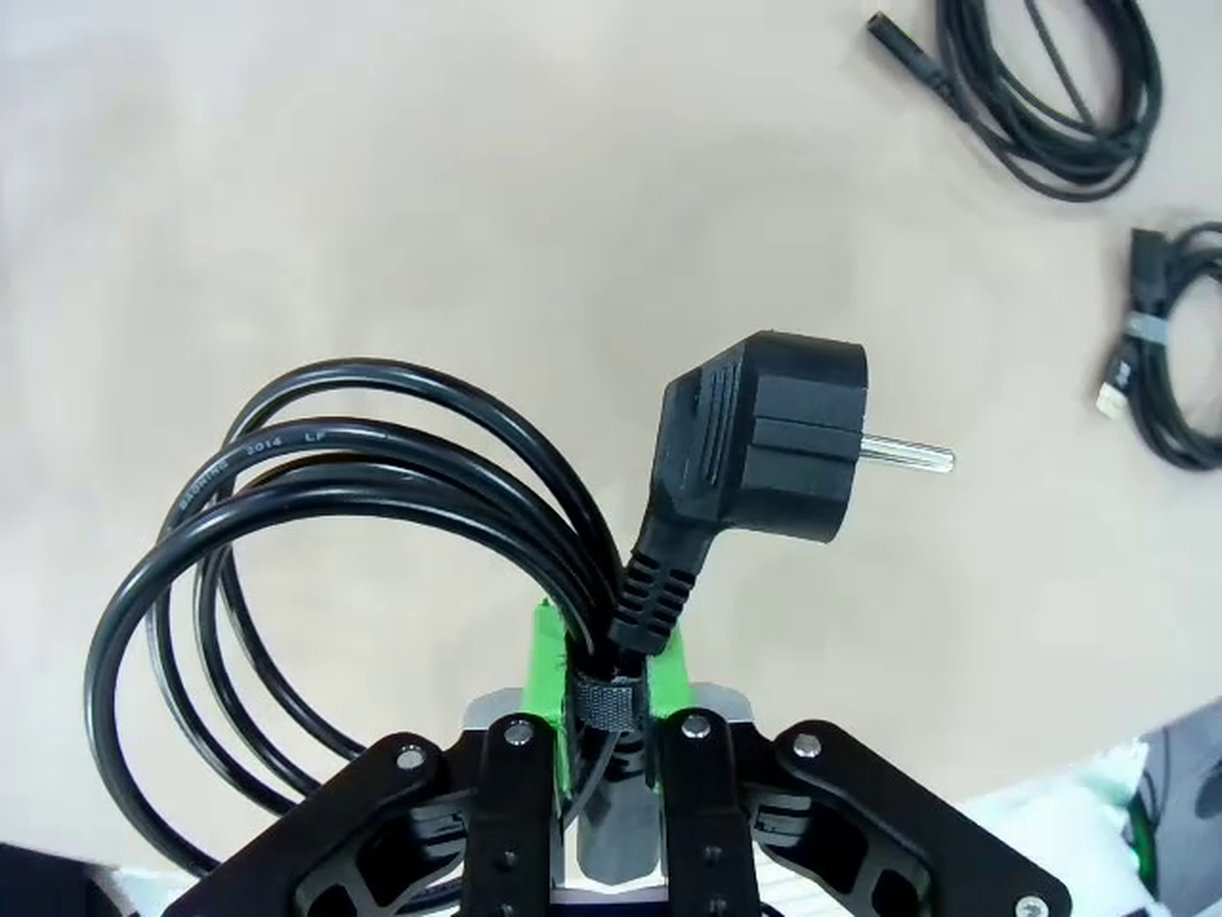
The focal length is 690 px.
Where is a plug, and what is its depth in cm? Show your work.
Pixel: (760, 440)
Edges: (676, 378), (773, 532)
Apparent span = sqrt((773 - 676)**2 + (532 - 378)**2) = 182 px
Actual span ~ 3.0 cm
Depth = focal length * actual span / apparent span = 690 * 3.0 / 182 = 11.4 cm
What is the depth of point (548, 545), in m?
0.129
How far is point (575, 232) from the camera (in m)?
0.241
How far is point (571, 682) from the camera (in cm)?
13.0
